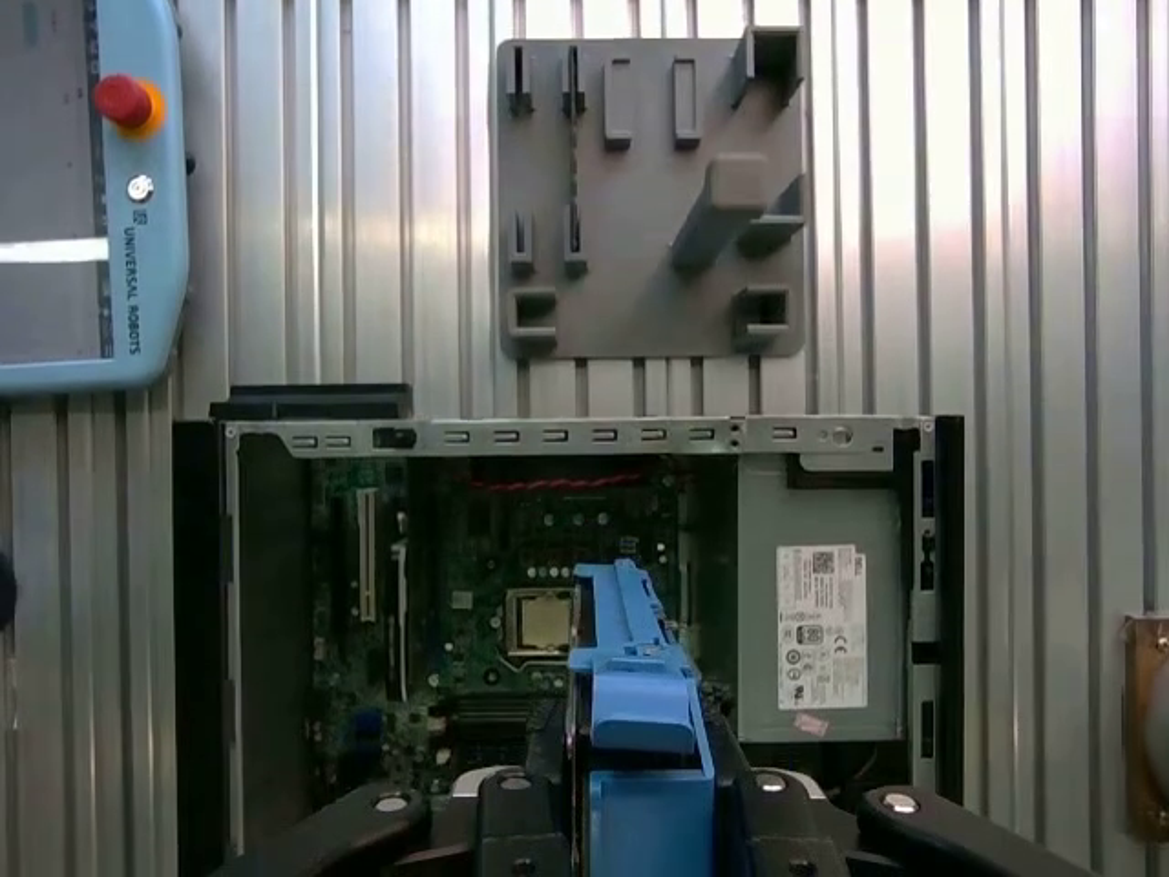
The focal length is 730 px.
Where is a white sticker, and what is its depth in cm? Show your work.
Position in the image: (821, 603)
Edges: (821, 545), (821, 709)
Apparent size = 709 − 545 = 164 px
Real size ≈ 7.8 cm
Distance from the camera = focal length × real size ÷ apparent size = 730 × 7.8 ÷ 164 = 34.7 cm
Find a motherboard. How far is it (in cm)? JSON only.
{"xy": [532, 603], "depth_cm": 47.5}
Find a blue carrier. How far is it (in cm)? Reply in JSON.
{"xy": [629, 675], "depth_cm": 13.9}
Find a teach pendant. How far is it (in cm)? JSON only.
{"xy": [84, 201], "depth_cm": 45.5}
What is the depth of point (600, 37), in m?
0.49
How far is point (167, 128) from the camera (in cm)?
44.7
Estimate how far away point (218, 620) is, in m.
0.33
